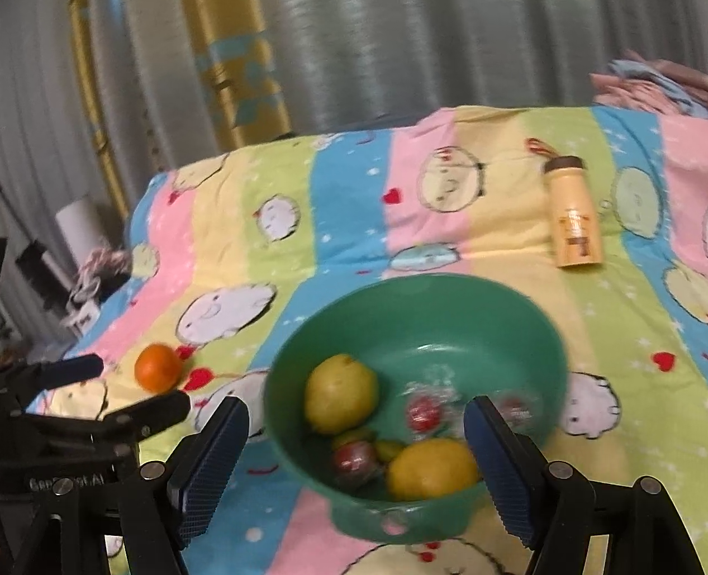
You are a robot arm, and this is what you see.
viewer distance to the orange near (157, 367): 35.0 centimetres.
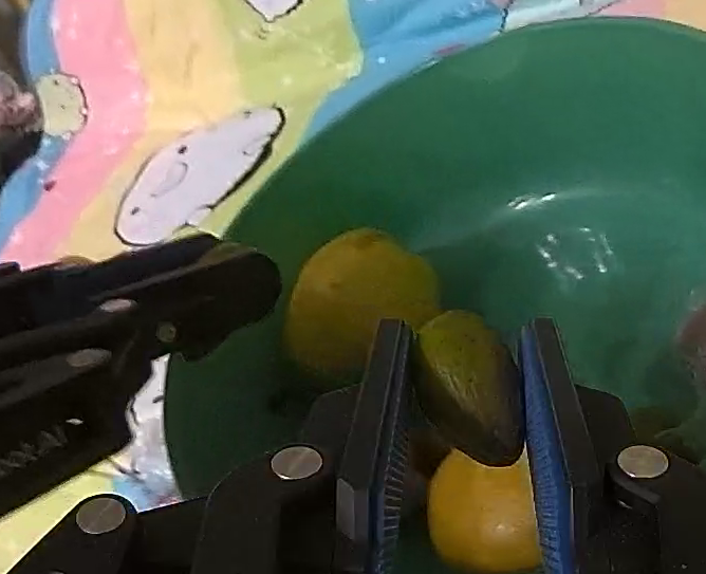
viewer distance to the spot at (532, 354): 10.8 centimetres.
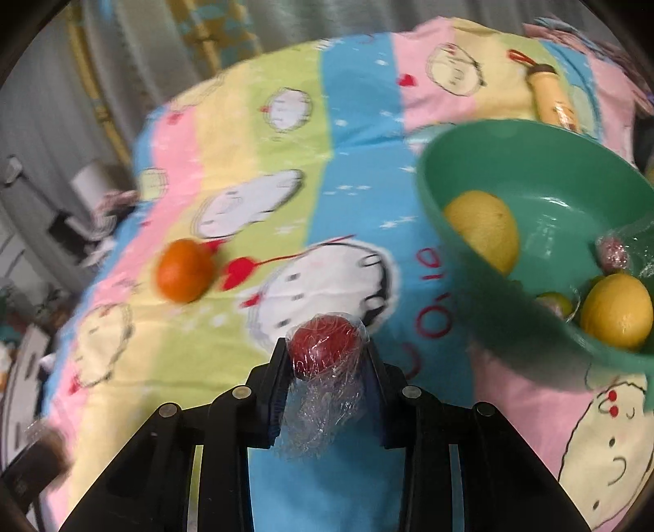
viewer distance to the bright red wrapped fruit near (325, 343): 10.4 centimetres.
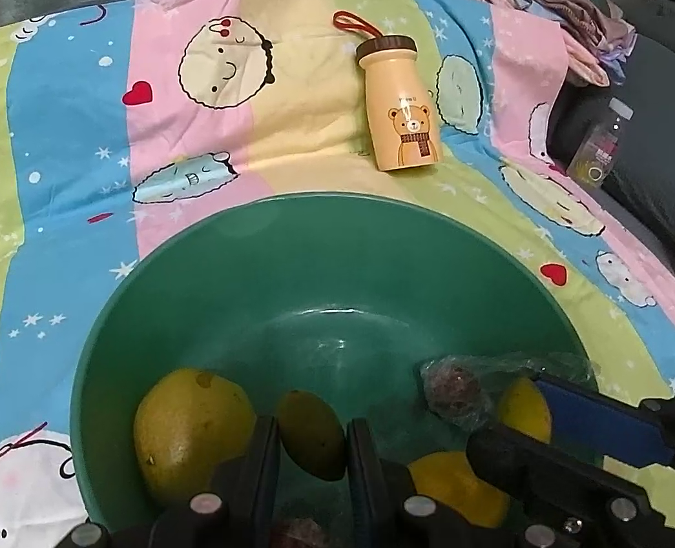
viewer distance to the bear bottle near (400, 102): 35.7 centimetres.
